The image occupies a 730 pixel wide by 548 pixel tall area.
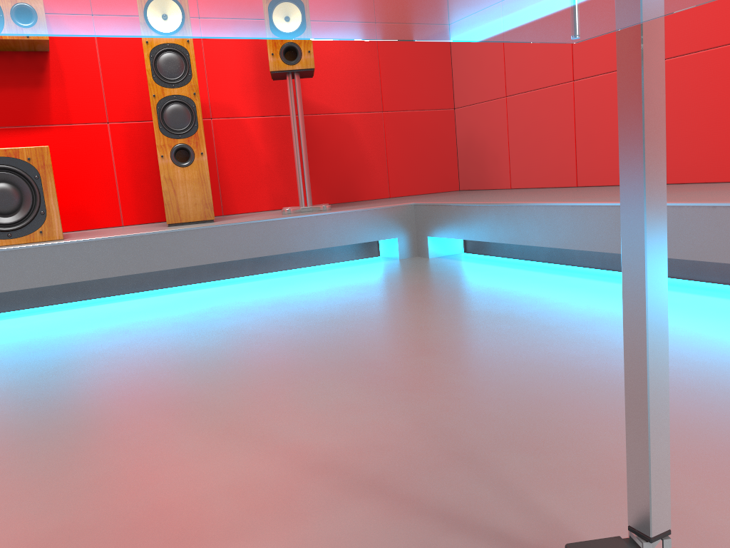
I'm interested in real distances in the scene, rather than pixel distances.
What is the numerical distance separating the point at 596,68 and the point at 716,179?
78 centimetres

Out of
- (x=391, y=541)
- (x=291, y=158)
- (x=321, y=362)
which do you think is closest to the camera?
(x=391, y=541)

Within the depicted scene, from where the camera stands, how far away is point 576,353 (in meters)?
1.29

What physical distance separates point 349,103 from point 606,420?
115 inches

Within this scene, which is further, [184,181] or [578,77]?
[578,77]

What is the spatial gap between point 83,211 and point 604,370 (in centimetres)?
263

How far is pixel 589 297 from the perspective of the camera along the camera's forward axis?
1.80 meters

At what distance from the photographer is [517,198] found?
255 centimetres

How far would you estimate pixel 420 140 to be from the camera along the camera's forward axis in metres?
3.81

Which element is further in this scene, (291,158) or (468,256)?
(291,158)

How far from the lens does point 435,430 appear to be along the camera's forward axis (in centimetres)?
97

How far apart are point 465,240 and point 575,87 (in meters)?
0.90

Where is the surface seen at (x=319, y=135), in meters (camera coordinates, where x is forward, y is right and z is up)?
(3.52, -0.26, 0.77)

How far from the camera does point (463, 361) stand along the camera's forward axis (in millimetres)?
1304

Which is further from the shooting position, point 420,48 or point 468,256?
point 420,48

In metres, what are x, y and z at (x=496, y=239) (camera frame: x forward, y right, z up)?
(2.41, 0.50, 0.13)

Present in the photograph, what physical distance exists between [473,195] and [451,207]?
0.60 metres

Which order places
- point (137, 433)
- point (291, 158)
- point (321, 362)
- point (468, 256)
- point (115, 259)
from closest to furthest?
point (137, 433), point (321, 362), point (115, 259), point (468, 256), point (291, 158)

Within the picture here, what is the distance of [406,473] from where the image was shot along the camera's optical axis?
2.76 ft

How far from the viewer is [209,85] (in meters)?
3.24

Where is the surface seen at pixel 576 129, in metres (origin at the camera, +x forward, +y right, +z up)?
(3.03, 1.01, 0.69)

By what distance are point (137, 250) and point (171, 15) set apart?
88.9 inches

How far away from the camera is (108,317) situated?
212cm
